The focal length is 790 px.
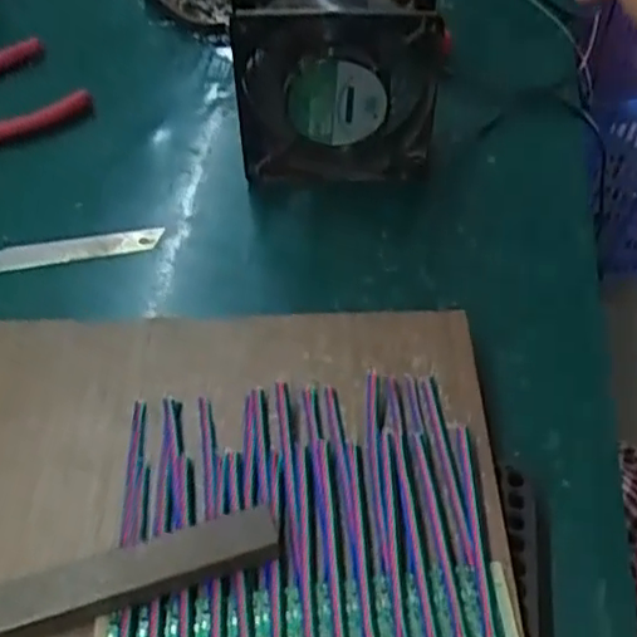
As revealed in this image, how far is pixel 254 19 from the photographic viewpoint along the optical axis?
437 millimetres

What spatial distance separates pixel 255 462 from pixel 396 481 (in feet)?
0.210

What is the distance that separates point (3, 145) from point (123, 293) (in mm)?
154

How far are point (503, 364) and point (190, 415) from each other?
173 millimetres

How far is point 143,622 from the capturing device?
31.8cm

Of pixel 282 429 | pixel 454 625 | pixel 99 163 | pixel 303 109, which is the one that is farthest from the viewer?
pixel 99 163

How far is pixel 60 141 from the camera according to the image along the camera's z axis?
0.554 m

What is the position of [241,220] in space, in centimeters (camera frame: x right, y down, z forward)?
(-4.8, -6.3, 51.5)

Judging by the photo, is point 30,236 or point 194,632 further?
point 30,236

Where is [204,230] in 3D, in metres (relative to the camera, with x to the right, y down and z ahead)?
(-0.071, -0.055, 0.504)

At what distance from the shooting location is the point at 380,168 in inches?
20.83

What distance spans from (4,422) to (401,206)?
273 mm

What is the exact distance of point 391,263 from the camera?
486 millimetres

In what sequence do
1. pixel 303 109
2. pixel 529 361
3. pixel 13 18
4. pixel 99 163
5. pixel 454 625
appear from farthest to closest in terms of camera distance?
pixel 13 18 > pixel 99 163 > pixel 303 109 > pixel 529 361 > pixel 454 625

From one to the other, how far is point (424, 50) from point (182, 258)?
191 mm

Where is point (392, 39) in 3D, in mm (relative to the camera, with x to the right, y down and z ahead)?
(44, -163, 465)

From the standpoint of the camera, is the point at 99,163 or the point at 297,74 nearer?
the point at 297,74

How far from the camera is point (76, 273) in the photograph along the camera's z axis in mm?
479

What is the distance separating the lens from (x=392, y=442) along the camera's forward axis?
36.2 centimetres

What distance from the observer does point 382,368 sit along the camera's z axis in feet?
1.301

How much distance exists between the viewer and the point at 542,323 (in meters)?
0.459

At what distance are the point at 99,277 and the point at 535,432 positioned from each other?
265mm

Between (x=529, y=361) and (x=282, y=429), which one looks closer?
(x=282, y=429)
